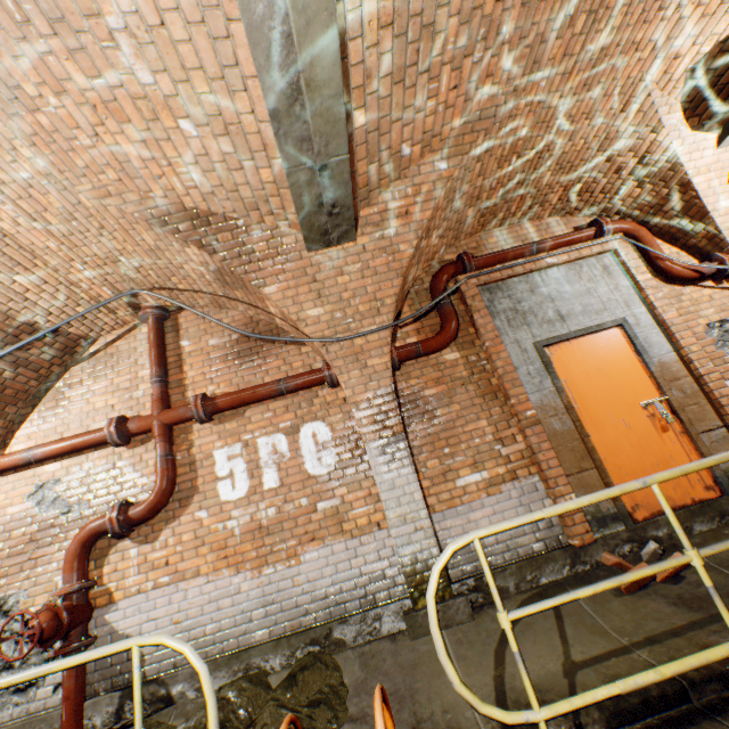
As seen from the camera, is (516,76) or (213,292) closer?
(516,76)

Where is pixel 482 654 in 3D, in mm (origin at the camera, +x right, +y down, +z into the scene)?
(979, 2408, 3027)

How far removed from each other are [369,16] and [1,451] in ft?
19.5

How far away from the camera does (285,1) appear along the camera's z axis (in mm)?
2090

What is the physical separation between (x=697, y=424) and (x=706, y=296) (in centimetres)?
188

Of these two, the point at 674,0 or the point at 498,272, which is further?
the point at 498,272

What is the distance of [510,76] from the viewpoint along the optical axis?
3338 millimetres

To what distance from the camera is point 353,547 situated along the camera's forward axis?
153 inches

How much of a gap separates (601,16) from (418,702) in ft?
18.9

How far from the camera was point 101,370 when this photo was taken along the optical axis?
15.7 feet

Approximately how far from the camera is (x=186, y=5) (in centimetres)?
215

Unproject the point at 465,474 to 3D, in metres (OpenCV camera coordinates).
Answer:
(1.14, 1.24, 4.12)

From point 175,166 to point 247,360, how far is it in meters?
2.31

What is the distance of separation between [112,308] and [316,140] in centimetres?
350

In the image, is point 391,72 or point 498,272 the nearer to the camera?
point 391,72

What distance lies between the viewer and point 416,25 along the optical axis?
103 inches

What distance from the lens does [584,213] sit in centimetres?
532

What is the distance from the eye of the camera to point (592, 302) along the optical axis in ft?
15.7

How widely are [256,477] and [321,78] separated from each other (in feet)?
12.5

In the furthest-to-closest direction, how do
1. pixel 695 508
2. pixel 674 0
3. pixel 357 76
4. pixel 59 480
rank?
pixel 59 480 → pixel 695 508 → pixel 674 0 → pixel 357 76

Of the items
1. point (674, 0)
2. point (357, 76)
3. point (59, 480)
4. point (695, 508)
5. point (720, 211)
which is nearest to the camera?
point (357, 76)

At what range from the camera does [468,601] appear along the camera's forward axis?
342 centimetres

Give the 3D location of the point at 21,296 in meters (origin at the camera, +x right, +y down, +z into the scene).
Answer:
(-3.68, -0.73, 3.90)
